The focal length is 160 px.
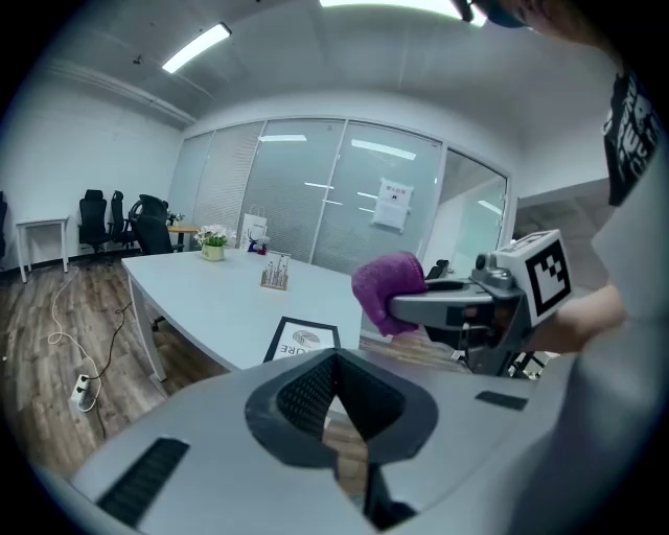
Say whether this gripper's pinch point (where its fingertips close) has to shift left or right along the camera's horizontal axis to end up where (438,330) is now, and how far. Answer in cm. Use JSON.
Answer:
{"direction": "right", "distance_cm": 10.4}

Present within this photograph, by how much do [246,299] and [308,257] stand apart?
1.222 meters

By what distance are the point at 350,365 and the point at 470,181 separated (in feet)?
6.790

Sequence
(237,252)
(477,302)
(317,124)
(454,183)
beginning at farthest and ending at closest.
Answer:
(317,124), (454,183), (237,252), (477,302)

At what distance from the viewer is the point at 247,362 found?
24.1 centimetres

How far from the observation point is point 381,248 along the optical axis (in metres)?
1.500

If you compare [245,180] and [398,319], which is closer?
[398,319]

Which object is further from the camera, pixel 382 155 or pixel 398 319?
pixel 382 155

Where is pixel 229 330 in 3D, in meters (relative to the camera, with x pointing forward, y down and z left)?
(0.303, 0.137, 0.234)

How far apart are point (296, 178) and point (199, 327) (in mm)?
1709

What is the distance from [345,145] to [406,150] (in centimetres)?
62.2

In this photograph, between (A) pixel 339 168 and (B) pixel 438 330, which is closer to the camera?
(B) pixel 438 330

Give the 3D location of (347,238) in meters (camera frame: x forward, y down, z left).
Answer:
(1.549, -0.304, -0.132)

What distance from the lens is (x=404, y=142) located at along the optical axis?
1.276 meters

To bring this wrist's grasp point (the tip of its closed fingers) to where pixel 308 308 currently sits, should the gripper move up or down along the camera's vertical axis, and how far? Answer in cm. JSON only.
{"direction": "down", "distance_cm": 7.7}

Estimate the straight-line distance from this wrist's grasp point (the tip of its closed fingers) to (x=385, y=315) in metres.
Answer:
0.059

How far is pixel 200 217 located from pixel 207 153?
1063mm

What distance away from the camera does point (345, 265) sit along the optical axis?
1597 millimetres

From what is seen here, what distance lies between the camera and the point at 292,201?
5.261 ft

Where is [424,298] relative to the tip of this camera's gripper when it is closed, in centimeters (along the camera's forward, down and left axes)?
(2.3, -2.7, -7.6)

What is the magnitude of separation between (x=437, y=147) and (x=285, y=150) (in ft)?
5.412

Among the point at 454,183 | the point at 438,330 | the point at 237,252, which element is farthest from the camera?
the point at 454,183

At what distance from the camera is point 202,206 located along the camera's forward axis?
187.9 cm

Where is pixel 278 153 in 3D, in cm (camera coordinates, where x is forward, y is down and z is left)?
(155.1, -136.5, 65.1)

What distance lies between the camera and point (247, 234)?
1.075 m

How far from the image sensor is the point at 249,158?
162.9 centimetres

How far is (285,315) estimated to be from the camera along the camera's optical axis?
1.429 ft
